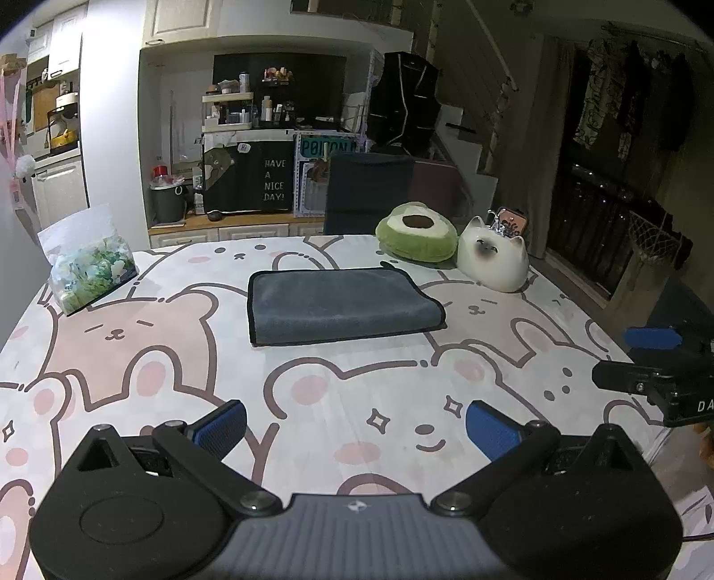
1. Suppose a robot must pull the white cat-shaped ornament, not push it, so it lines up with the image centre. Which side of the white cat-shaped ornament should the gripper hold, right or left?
left
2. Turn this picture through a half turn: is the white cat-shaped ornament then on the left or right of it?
left
